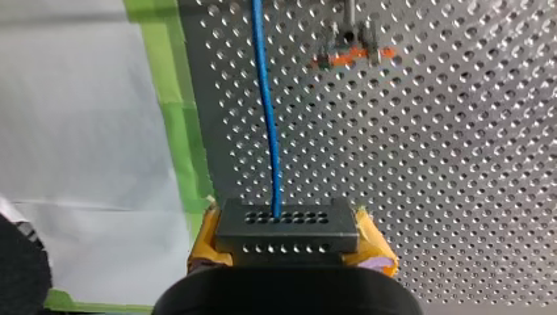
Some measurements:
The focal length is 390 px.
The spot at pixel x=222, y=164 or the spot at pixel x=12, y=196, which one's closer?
spot at pixel x=222, y=164
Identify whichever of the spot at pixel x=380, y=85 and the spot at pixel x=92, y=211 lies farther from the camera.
spot at pixel x=92, y=211
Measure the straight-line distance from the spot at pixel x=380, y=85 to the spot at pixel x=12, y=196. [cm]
50.4
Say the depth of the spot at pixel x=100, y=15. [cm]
37.3
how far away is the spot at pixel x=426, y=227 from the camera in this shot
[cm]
45.9
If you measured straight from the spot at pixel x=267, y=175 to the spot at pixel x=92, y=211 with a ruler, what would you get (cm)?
25.4
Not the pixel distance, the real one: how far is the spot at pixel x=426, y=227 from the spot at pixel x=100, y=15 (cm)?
40.9
